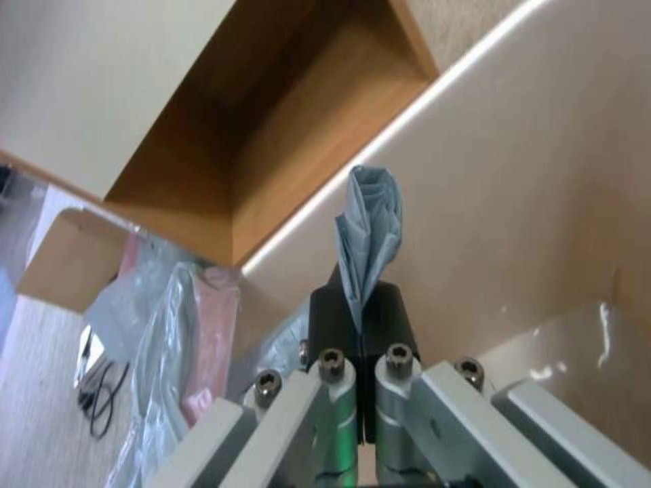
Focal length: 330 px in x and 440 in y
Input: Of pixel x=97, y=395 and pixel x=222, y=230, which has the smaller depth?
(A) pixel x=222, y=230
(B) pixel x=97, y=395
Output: (A)
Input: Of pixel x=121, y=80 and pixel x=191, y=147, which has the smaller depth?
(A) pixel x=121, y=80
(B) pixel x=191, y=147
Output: (A)
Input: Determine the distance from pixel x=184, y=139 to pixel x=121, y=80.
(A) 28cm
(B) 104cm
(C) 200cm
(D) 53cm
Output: (A)
